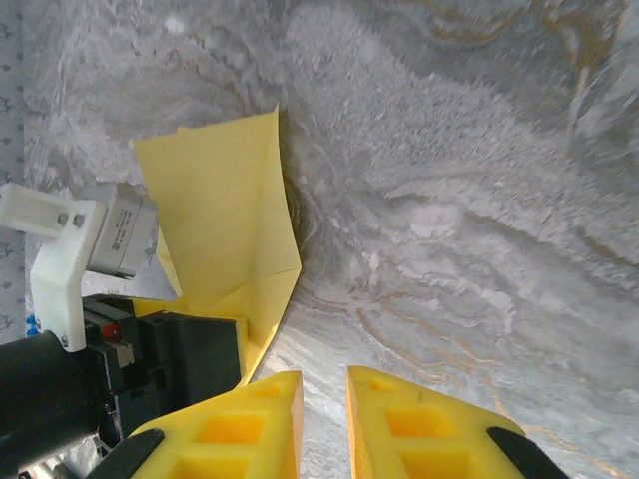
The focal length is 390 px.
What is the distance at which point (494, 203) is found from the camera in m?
0.159

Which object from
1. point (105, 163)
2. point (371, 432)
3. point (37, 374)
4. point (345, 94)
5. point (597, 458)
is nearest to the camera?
point (371, 432)

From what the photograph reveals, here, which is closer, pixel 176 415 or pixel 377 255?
pixel 176 415

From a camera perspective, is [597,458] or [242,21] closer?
[597,458]

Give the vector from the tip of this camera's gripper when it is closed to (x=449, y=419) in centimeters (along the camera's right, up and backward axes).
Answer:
(2.1, 0.4, 2.6)

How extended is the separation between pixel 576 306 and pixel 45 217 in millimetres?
235

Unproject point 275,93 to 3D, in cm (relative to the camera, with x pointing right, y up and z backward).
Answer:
(-2.8, 9.0, -23.9)

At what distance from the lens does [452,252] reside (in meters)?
0.170

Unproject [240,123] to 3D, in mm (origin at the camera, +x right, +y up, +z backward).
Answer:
(-50, 73, -242)

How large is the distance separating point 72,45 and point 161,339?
1.471ft

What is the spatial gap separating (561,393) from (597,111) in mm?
103

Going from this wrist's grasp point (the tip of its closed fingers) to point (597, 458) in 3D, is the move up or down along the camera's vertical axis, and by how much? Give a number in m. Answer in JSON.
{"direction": "down", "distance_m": 0.042}

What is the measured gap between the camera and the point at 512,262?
6.09 inches

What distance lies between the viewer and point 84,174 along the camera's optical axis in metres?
0.440

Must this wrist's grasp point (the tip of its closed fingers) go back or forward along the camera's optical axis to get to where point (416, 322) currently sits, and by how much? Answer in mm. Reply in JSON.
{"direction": "forward", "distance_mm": 88}

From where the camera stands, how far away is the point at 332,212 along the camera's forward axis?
21.2cm

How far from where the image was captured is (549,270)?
0.480 ft

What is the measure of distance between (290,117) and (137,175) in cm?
19.6

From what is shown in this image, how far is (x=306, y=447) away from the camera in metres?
0.226

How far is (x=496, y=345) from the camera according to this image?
15.9cm

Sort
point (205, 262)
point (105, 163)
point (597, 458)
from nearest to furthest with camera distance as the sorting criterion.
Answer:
1. point (597, 458)
2. point (205, 262)
3. point (105, 163)

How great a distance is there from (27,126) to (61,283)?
0.552 meters

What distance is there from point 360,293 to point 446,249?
0.168 feet

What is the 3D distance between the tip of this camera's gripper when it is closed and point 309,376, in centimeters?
13.9

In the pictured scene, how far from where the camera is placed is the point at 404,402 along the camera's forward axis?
0.238ft

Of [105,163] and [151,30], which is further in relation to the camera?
[105,163]

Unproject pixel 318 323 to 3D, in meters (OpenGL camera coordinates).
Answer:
(-0.002, -0.047, -0.220)
